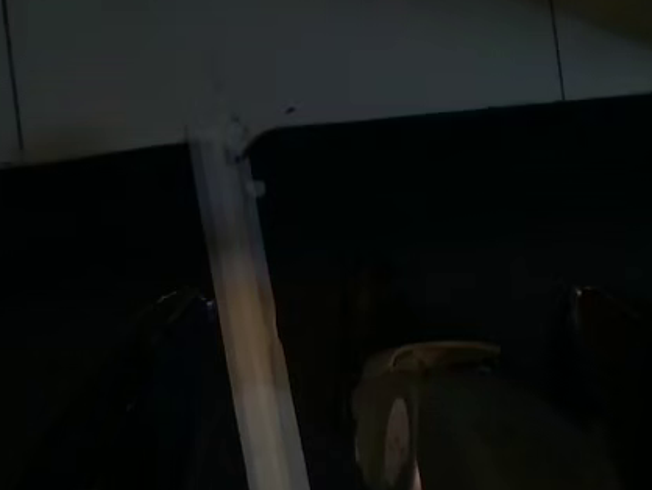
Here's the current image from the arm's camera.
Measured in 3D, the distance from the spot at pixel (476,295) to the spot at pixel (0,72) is 53.1 cm.
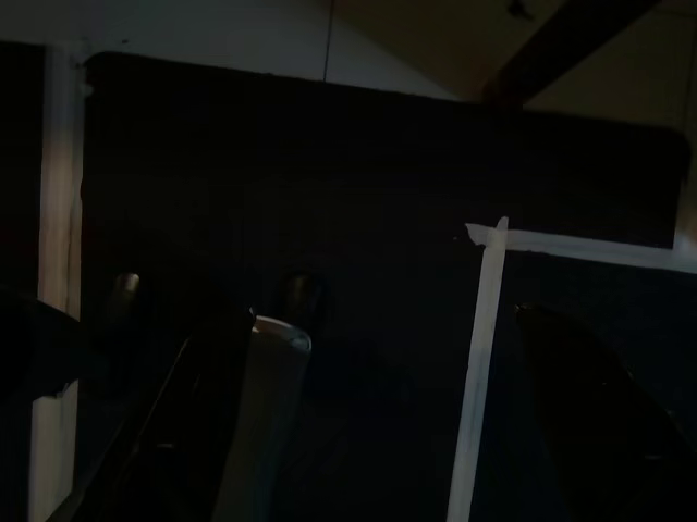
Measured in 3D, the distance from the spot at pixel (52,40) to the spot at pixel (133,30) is 11.4 cm.
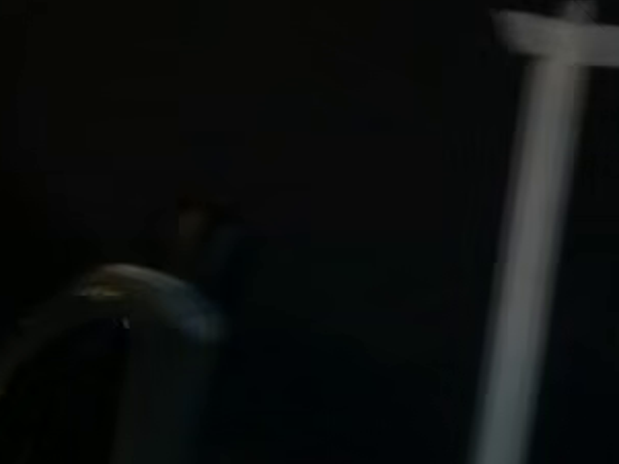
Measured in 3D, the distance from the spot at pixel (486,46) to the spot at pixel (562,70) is 6.5 cm.
